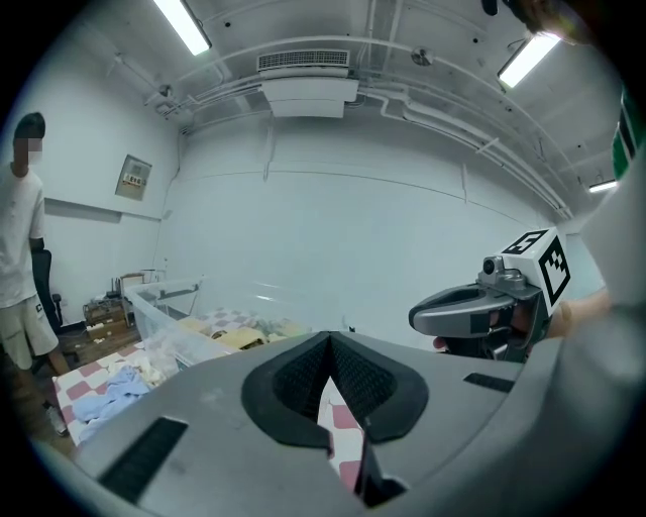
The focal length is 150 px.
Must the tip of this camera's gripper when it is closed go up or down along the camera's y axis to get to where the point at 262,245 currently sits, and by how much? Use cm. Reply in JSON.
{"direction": "up", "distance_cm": 18.8}

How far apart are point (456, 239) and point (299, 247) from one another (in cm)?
190.7

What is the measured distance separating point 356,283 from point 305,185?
123.9 centimetres

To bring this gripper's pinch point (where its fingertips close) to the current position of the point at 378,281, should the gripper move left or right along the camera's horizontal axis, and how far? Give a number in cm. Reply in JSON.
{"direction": "right", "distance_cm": 56.4}

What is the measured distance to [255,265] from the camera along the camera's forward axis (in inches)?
65.85

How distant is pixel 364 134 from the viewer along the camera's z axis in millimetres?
1582

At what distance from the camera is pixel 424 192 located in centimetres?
155.9

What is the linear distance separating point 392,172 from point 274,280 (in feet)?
6.12

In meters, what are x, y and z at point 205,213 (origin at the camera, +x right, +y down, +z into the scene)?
(-1.603, -0.590, 1.692)

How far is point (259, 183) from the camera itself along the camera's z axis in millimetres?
1657

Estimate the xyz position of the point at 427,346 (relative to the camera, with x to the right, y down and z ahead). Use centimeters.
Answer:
(129.7, 113.7, 156.4)

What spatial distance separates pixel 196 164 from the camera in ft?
5.52

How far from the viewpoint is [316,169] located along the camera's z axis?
5.331 ft

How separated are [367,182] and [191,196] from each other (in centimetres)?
242.1

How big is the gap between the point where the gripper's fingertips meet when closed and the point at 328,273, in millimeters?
1524

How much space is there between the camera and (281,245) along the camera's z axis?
1.65 meters

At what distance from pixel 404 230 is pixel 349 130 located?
1.43 m

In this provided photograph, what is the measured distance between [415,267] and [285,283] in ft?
4.84

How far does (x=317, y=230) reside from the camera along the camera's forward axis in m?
1.63

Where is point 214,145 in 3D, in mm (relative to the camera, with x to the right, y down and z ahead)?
(-1646, -1663, 1663)

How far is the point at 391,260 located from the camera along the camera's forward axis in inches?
62.57

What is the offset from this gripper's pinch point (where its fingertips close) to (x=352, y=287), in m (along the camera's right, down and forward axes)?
(0.288, 0.268, 1.507)
